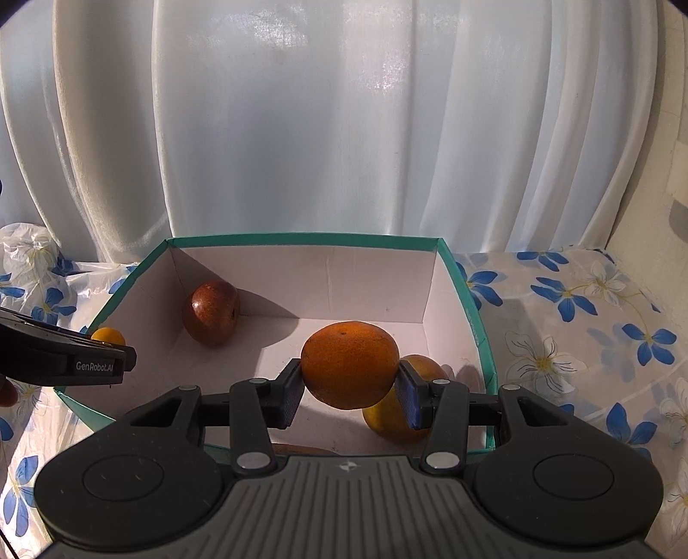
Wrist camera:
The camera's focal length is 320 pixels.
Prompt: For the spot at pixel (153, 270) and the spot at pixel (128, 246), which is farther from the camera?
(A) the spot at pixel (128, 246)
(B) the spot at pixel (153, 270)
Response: A

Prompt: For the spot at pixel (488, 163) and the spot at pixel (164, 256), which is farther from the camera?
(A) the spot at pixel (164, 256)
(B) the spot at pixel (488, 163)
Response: B

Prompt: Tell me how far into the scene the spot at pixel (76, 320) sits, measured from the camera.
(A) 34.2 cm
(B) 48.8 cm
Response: A

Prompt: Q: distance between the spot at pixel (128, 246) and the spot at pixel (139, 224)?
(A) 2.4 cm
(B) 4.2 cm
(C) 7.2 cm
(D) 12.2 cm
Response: B

